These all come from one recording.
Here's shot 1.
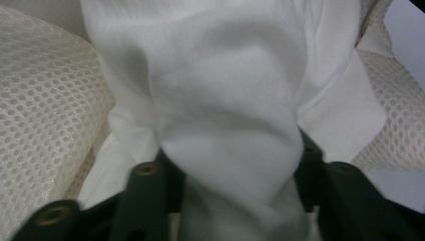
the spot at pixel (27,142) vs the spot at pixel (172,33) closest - The spot at pixel (172,33)
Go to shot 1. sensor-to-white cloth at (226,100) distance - 7 cm
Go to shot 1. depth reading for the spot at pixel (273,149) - 7 cm
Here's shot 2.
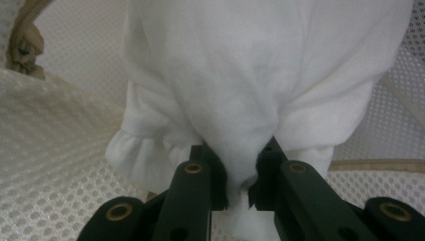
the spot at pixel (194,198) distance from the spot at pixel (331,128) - 7 cm
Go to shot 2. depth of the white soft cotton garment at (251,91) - 8 cm
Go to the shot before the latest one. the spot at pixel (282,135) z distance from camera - 7 cm
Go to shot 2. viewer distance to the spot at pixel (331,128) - 10 cm
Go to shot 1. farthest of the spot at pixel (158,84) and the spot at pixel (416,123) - The spot at pixel (416,123)
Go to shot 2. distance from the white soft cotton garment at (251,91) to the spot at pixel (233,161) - 3 cm
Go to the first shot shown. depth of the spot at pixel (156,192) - 6 cm
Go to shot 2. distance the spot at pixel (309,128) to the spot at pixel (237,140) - 4 cm
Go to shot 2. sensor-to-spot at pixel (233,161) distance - 8 cm
